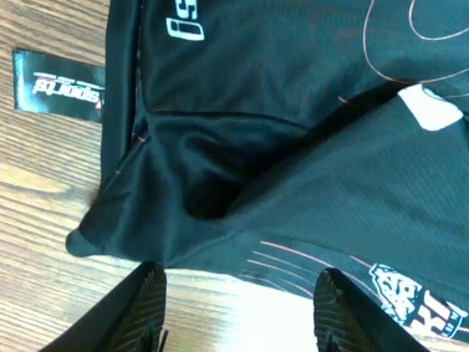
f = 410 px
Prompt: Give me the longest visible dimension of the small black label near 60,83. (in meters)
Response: About 0.044 m.

